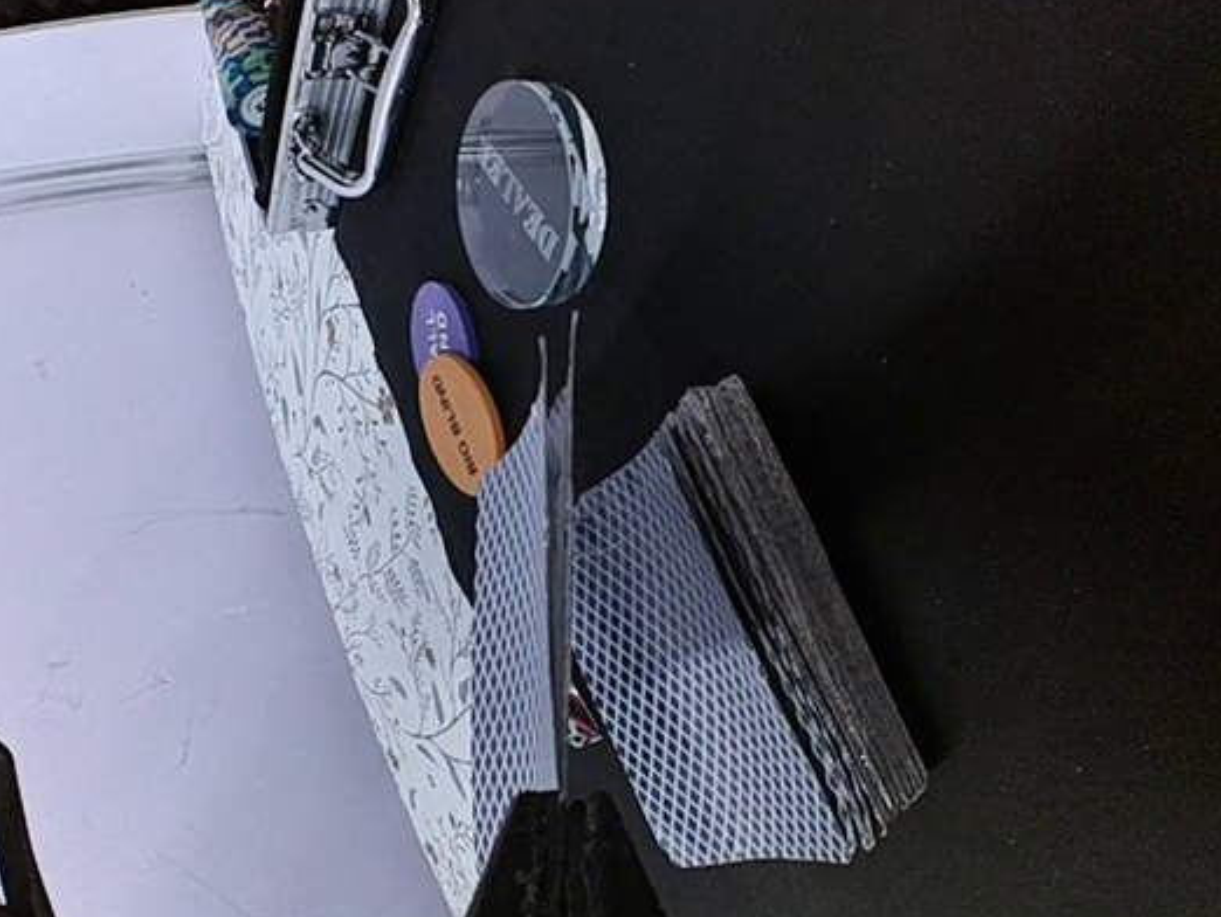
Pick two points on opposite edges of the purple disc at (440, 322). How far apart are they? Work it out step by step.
Actual size ≈ 2.4 cm
Opposite edges: (433, 281), (446, 352)
Size in the image = √((446 - 433)² + (352 - 281)²) = 72 px
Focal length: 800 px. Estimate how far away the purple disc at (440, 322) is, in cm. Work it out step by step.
Distance from the camera = focal length × actual size / size in the image = 800 × 2.4 / 72 = 26.7 cm
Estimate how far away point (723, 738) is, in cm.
13.4
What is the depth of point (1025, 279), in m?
0.10
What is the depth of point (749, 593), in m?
0.13
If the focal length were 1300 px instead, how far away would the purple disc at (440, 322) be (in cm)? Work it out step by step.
Distance from the camera = focal length × actual size / size in the image = 1300 × 2.4 / 72 = 43.3 cm
